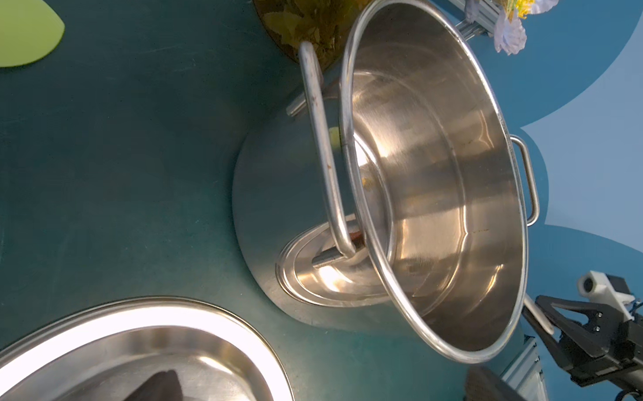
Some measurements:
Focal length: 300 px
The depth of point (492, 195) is 32.2 centimetres.
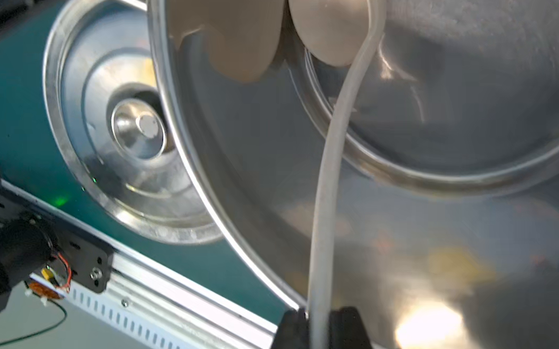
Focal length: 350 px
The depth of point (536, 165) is 25.9 centimetres.
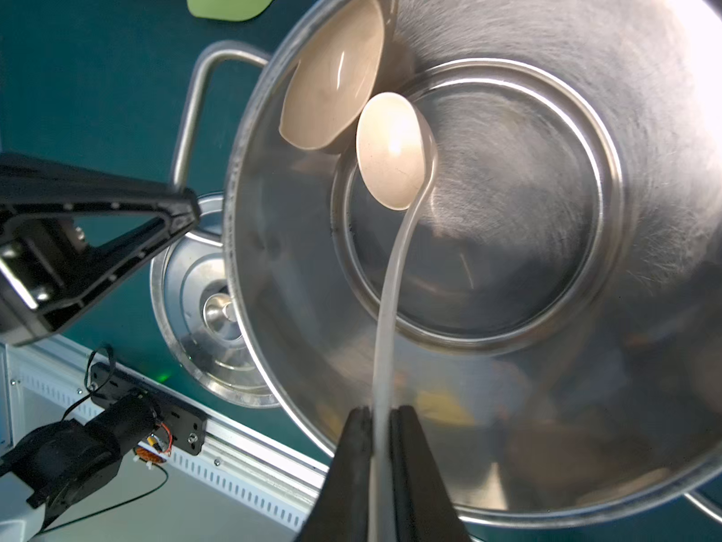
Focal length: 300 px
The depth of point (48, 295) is 14.1 centimetres.
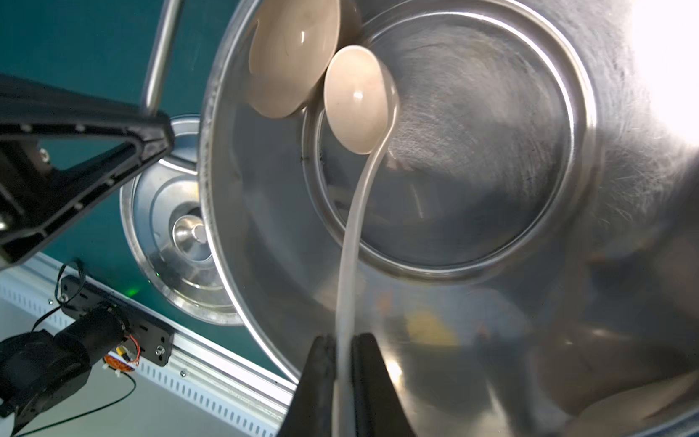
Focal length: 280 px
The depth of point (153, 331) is 42.1 centimetres.
